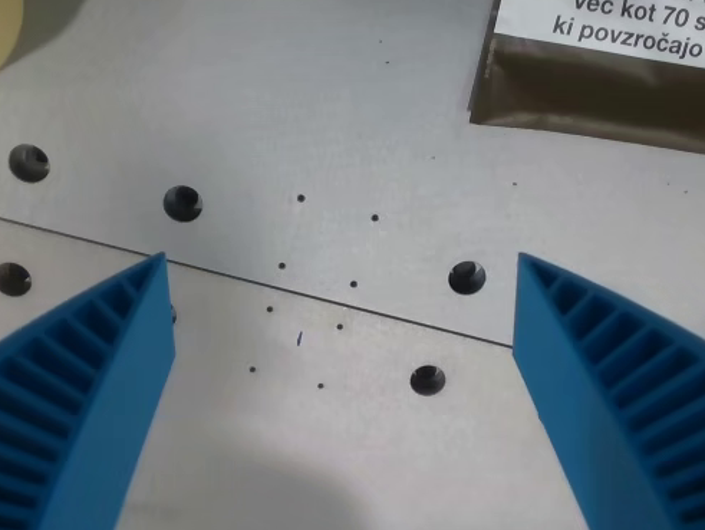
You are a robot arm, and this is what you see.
Given 30 cm, is the point at (379, 89) nearer the camera than that?
No.
Which is farther away in this picture, the point at (483, 346) or the point at (490, 0)? Reply in plain English.
The point at (483, 346), it's more distant.
Locate the brown pouch with one point.
(638, 39)
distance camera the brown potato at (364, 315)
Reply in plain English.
I don't see the brown potato anywhere in the frame.
How far does the grey table at (315, 96) lie from the point of view of this shot? Reply in plain English.
Its depth is about 38.3 cm.
